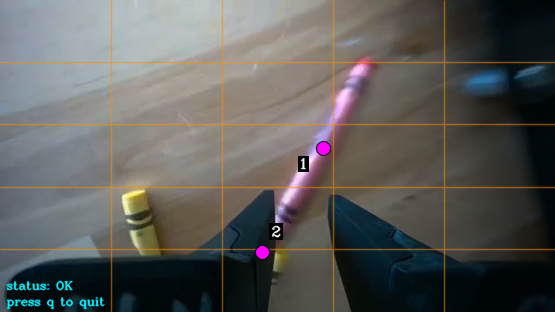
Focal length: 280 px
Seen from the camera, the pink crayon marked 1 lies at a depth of five inches.
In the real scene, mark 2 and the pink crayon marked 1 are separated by three inches, point to point.
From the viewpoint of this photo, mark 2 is three inches away.
